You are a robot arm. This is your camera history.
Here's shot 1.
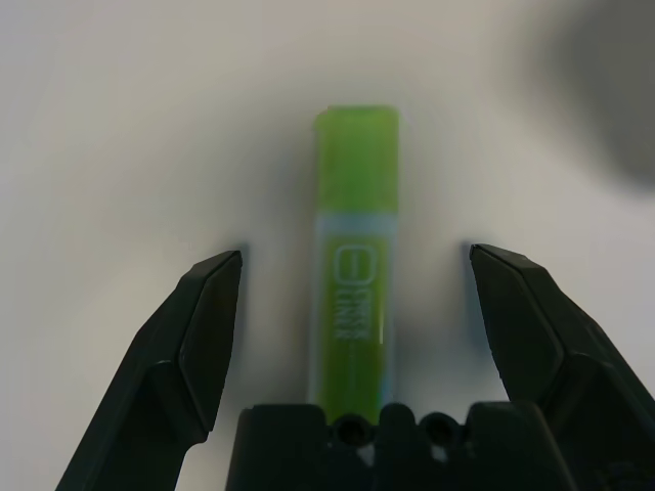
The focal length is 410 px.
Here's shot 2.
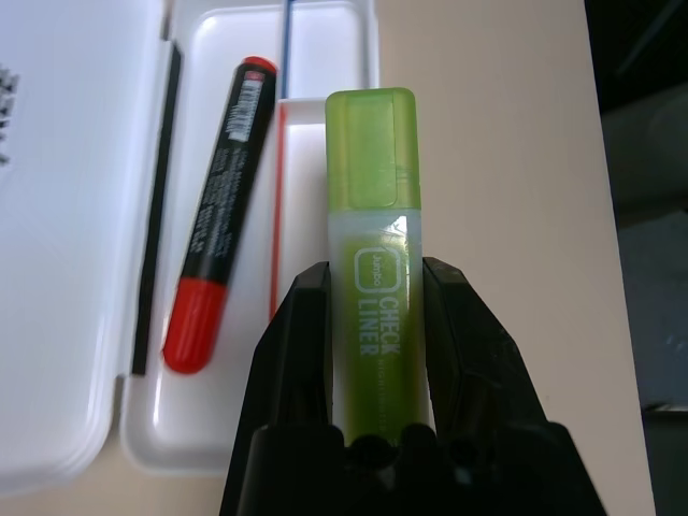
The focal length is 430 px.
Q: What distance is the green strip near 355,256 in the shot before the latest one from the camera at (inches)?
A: 4.6
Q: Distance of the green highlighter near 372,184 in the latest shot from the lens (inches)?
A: 4.4
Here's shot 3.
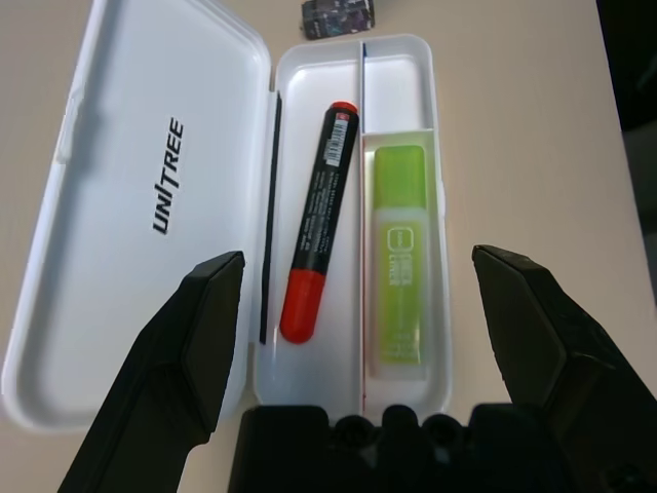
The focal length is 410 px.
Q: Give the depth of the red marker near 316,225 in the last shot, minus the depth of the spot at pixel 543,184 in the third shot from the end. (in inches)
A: 2.8
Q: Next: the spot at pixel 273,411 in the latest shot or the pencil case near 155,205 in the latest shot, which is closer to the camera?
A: spot at pixel 273,411 in the latest shot
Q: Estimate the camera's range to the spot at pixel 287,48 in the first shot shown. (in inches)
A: 5.3
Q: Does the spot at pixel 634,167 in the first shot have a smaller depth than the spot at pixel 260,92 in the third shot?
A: yes
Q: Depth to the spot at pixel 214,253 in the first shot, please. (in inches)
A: 5.0
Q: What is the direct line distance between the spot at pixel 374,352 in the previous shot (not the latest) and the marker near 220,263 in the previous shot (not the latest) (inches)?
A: 2.8
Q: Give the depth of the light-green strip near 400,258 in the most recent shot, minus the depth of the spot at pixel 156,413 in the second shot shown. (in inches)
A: 1.6
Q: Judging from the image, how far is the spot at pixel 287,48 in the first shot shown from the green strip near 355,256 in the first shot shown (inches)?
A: 2.9
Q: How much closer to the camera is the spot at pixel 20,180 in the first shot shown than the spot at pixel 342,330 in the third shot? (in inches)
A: 1.9
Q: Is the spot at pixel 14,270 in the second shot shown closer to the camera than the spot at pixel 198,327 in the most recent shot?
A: no
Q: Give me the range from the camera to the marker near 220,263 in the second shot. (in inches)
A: 6.0
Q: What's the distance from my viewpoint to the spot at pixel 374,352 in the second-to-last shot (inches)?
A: 4.2
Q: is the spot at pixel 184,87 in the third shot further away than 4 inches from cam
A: yes
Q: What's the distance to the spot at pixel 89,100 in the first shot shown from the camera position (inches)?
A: 5.5
